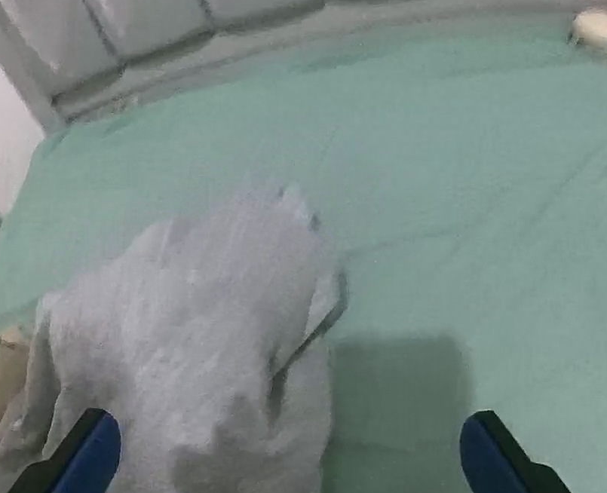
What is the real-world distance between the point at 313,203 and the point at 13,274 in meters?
0.42

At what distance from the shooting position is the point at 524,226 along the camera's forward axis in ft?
1.19

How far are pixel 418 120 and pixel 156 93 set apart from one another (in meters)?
0.45

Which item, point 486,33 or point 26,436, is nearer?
point 26,436

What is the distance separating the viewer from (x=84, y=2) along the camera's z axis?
23.00 inches

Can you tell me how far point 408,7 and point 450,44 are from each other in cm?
8.1

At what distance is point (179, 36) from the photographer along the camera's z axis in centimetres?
63.3

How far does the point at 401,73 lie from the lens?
1.901 ft

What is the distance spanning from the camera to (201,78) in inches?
27.44

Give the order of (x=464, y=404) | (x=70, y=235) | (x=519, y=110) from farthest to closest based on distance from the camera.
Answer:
(x=70, y=235) → (x=519, y=110) → (x=464, y=404)

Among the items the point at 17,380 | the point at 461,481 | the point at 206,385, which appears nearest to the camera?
the point at 206,385

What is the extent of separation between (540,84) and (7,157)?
103.8 centimetres

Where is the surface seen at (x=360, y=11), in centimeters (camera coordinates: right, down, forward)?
(8.3, -33.8, 59.6)

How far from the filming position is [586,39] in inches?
20.07

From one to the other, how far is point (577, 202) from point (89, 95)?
754 millimetres

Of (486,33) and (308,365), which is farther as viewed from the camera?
(486,33)

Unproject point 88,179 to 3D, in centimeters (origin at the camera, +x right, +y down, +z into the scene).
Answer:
(-32.2, -10.7, 63.6)

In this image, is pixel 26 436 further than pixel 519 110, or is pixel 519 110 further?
pixel 519 110

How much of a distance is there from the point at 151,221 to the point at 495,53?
0.51 metres

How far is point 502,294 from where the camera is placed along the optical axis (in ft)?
1.08

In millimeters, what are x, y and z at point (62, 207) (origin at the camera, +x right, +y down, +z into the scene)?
(-351, -64, 610)

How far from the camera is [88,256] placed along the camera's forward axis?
0.51 m

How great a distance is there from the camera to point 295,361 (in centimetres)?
28.0
